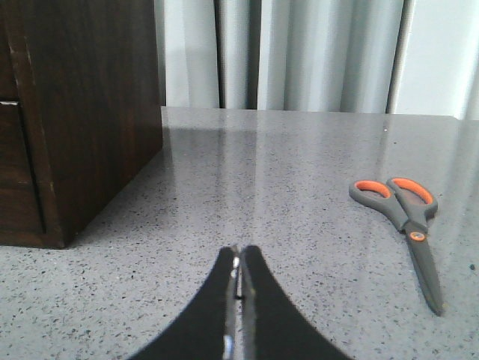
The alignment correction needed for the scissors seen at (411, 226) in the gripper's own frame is 14.5cm right and 8.2cm down.
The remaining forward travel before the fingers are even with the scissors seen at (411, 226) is 17.6cm.
